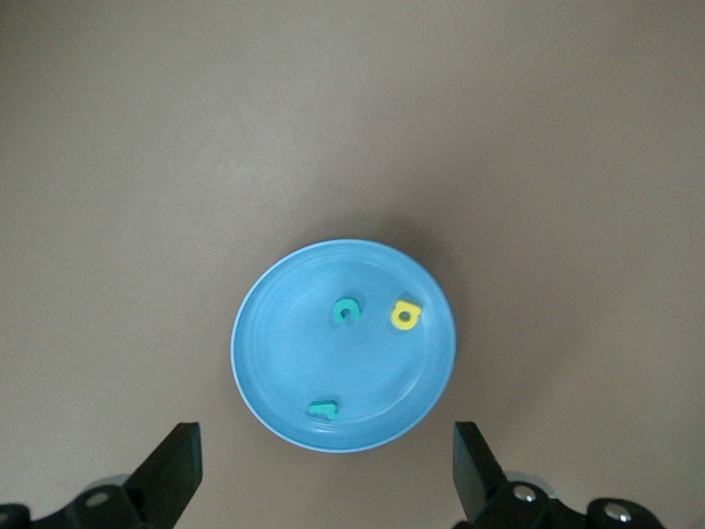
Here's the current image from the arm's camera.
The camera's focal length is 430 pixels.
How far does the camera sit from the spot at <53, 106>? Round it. 34 cm
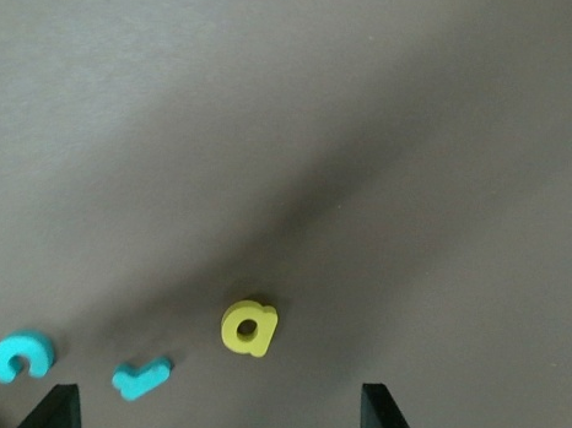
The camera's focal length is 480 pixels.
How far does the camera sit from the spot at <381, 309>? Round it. 25 cm
